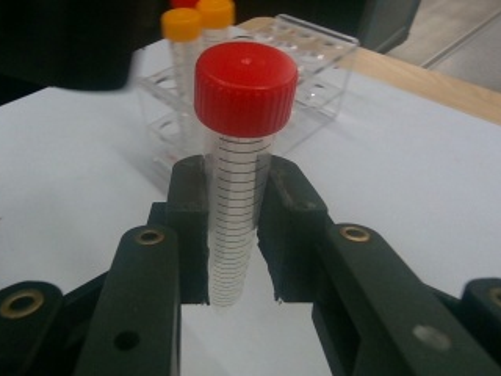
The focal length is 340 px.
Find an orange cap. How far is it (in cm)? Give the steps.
Location: (182, 19)
Endpoints: (162, 25), (201, 25)
Apparent size = 201 - 162 = 39 px
Real size ≈ 2.1 cm
Depth = focal length · real size / apparent size = 340 · 2.1 / 39 = 18.3 cm
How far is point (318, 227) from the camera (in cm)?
7.8
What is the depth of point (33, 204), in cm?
25.7
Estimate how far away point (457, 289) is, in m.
0.199
